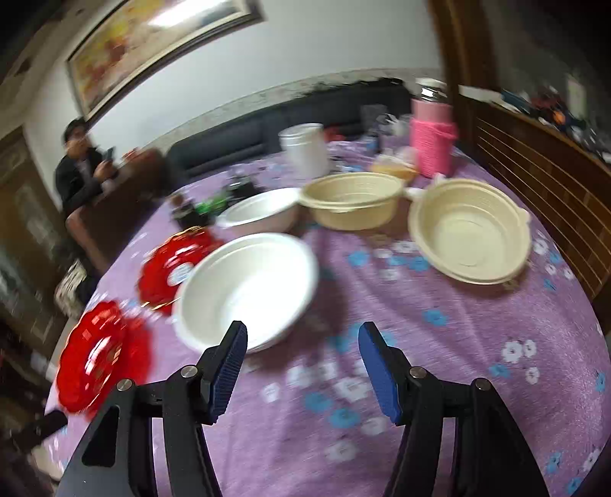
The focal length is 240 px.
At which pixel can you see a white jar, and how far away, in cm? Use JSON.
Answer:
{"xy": [303, 147], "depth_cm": 41.9}

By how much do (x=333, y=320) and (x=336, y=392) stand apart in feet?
0.241

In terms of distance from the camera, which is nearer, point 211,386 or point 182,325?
point 211,386

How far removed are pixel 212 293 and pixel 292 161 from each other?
32.2 centimetres

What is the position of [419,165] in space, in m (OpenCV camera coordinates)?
(0.216, -0.180, 0.363)

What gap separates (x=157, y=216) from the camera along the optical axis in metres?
0.589

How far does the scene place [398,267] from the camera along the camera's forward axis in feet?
0.833

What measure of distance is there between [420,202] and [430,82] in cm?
24.2

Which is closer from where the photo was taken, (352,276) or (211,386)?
(211,386)

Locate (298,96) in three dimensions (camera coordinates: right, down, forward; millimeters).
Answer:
(-21, -1146, 1315)

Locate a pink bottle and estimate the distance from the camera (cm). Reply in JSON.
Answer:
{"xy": [433, 143], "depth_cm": 31.8}

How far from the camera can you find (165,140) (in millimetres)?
1504

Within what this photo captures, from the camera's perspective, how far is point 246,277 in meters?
0.272

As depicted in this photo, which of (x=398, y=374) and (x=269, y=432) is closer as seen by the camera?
(x=398, y=374)

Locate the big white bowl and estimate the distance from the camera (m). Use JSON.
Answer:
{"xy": [245, 291], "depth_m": 0.265}

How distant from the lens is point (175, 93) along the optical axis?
1241 mm

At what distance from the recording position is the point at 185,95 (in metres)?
1.267

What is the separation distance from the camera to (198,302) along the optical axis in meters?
0.244

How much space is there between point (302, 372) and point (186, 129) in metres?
1.936

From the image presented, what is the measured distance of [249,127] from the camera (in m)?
1.290
